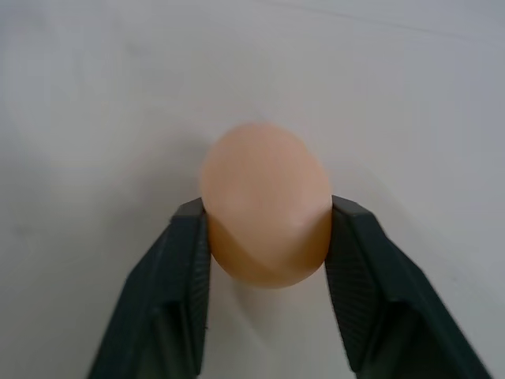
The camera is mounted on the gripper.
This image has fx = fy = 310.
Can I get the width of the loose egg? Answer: about 3.4 cm
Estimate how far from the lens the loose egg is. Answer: about 7.9 cm
